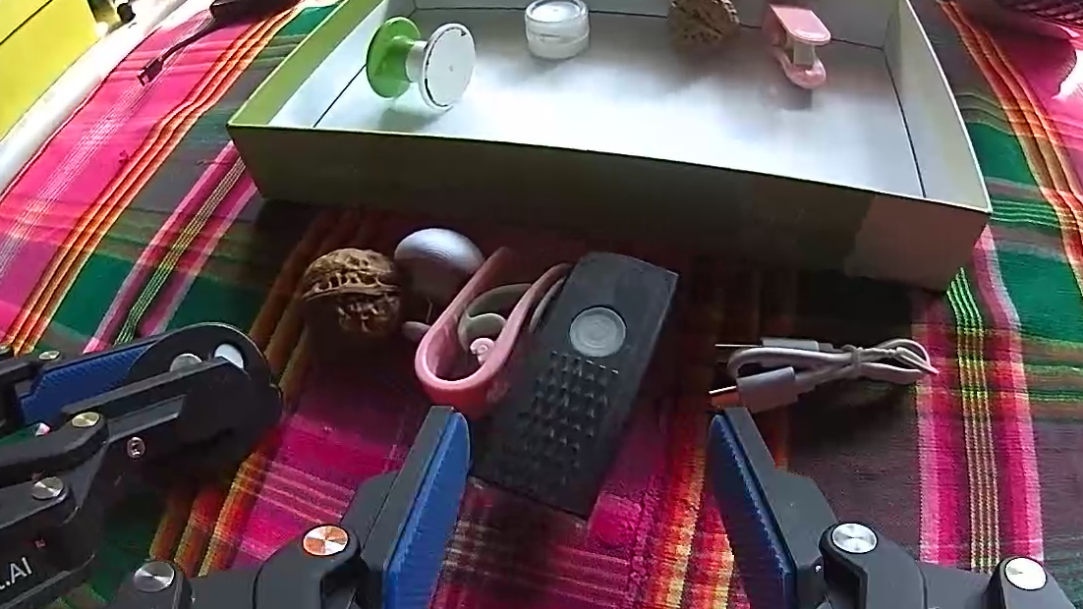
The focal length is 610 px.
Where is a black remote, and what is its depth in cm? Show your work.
Position in the image: (562, 416)
Opposite edges: (520, 354), (634, 397)
Size in pixels = sqrt((634 - 520)**2 + (397 - 354)**2) = 122 px
Actual size ~ 2.7 cm
Depth = focal length * actual size / size in pixels = 610 * 2.7 / 122 = 13.5 cm
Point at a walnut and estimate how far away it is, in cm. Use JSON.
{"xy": [349, 292], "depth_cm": 14.6}
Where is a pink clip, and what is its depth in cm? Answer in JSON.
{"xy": [796, 30], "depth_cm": 21.2}
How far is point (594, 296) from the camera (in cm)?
14.3
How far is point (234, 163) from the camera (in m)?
0.223
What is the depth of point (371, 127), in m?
0.225
